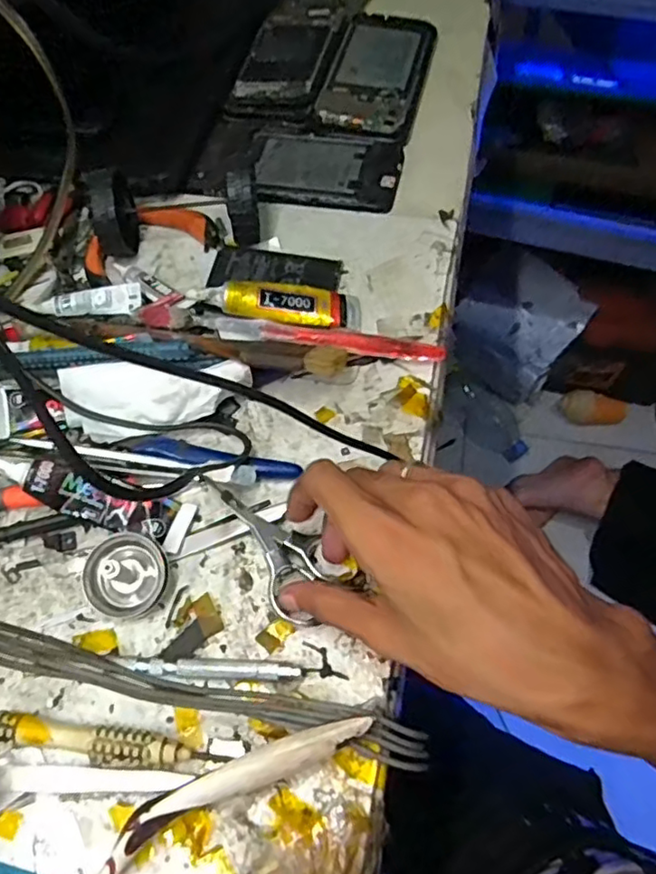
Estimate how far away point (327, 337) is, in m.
0.370
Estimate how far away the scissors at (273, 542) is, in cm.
31.5
